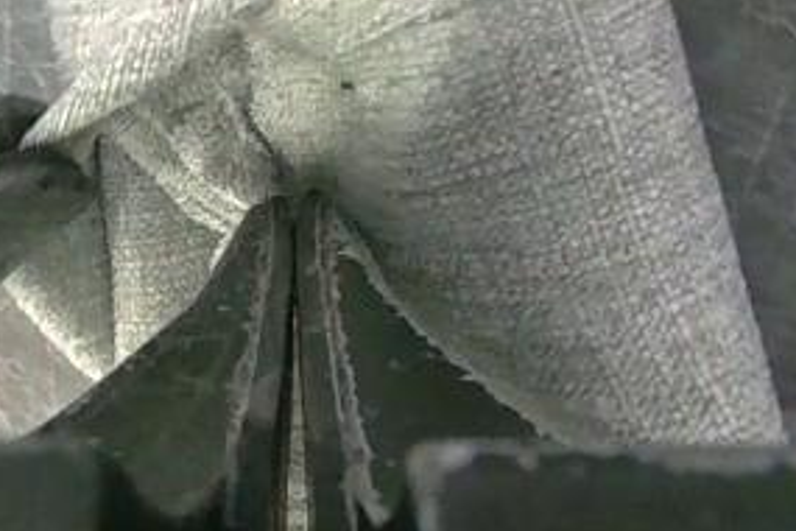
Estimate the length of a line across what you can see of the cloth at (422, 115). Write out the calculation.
True size ≈ 6.5 cm
Edge pixels: (51, 104), (699, 124)
Apparent size = sqrt((699 - 51)^2 + (124 - 104)^2) = 648 px
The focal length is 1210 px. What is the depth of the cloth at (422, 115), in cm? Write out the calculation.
Distance = focal length * true size / apparent size = 1210 * 6.5 / 648 = 12.1 cm
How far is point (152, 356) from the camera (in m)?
0.096
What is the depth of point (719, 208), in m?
0.122
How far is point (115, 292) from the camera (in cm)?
15.2
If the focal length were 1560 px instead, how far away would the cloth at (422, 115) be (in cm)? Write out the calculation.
Distance = focal length * true size / apparent size = 1560 * 6.5 / 648 = 15.6 cm
